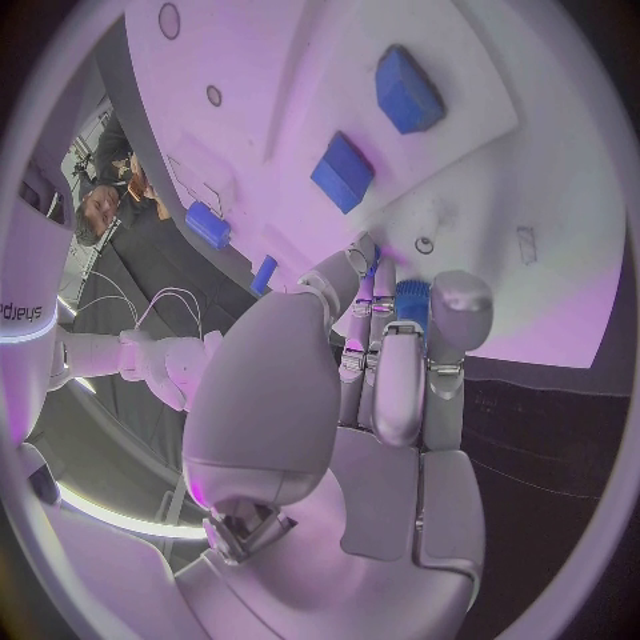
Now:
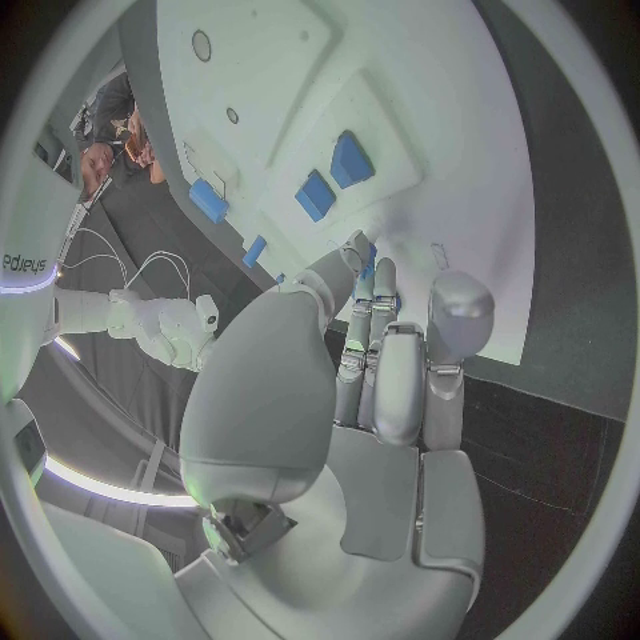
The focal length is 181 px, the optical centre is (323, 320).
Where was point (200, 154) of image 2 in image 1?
[186, 164]
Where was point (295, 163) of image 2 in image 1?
[306, 132]
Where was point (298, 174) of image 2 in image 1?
[311, 148]
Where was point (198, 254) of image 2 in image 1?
[211, 286]
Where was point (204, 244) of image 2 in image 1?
[217, 276]
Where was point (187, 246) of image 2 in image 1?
[200, 279]
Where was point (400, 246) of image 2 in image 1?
[472, 236]
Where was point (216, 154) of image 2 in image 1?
[204, 160]
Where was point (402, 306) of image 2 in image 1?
hidden
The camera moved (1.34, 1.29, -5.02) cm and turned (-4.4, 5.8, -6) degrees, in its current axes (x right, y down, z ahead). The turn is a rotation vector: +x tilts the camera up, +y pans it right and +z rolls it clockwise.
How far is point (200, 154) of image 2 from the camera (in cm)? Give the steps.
Same point in image 1: (186, 164)
Lens distortion: too large to triangulate
Depth by eye: about 14.1 cm
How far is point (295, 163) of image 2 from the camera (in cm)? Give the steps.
Same point in image 1: (306, 132)
Lens distortion: too large to triangulate
Depth by eye: about 11.5 cm
